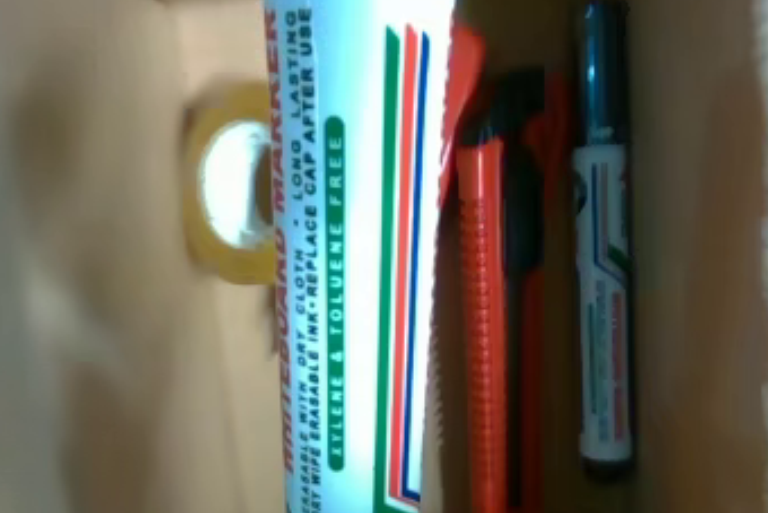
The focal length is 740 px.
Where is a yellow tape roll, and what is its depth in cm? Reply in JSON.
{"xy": [229, 134], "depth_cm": 21.5}
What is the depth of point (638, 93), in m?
0.197
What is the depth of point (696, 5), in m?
0.150
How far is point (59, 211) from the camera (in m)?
0.159
